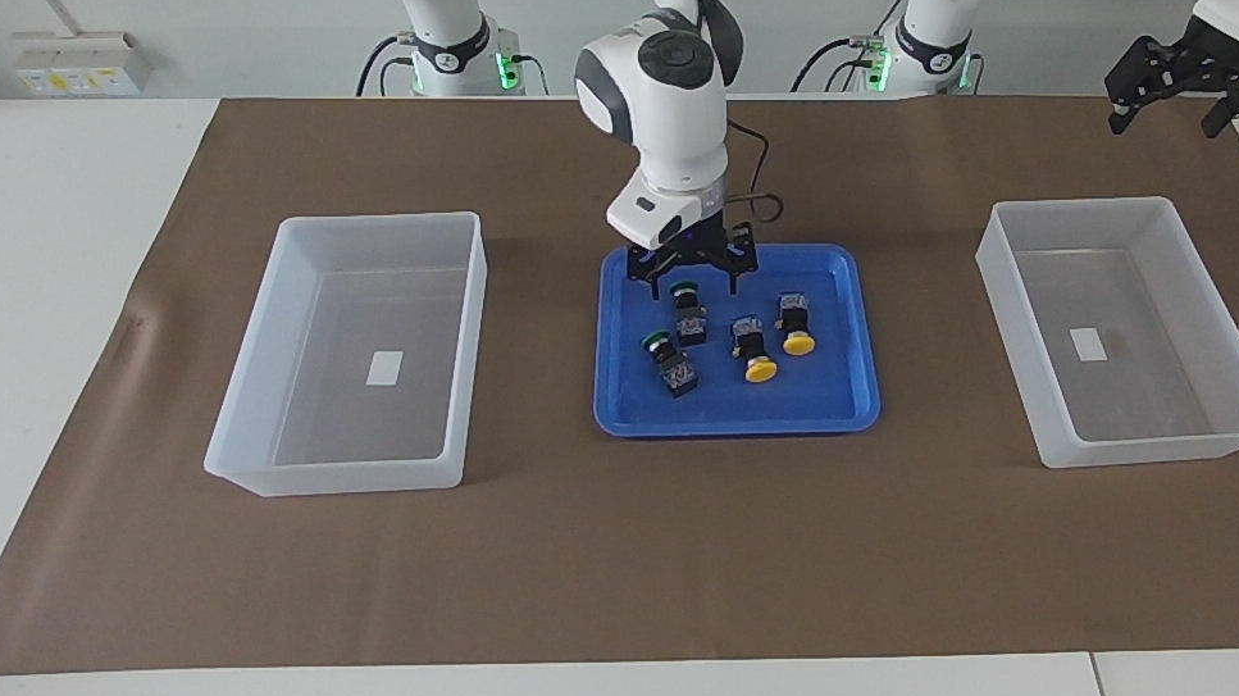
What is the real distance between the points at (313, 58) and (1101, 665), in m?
1.988
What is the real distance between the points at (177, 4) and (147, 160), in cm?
87.7
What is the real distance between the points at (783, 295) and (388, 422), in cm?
50.1
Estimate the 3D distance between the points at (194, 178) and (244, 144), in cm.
8.4
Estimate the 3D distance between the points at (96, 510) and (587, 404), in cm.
53.4
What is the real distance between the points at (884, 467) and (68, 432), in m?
0.933
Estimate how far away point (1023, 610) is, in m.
0.811
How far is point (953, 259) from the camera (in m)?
1.072
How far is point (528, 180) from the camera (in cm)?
114.1
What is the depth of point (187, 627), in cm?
78.6
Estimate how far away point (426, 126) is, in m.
1.202
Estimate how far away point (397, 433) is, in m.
0.908
